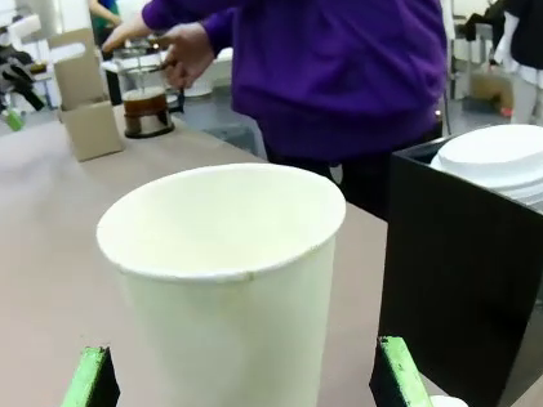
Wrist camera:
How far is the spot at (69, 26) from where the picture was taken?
586.8 centimeters

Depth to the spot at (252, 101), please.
71.7 centimeters

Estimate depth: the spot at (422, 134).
66.8 centimeters

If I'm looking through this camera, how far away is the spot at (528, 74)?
214.0 centimeters

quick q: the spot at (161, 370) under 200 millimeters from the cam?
yes

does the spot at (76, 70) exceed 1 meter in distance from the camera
no

